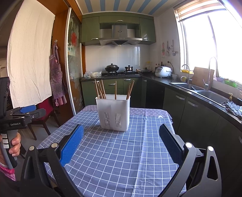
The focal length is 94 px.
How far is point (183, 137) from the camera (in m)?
0.744
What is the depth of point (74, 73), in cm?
148.2
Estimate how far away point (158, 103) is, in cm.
130.0
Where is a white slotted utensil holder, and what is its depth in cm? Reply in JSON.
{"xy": [114, 112], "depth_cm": 38.9}
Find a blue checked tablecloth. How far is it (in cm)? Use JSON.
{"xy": [121, 151], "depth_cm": 30.6}
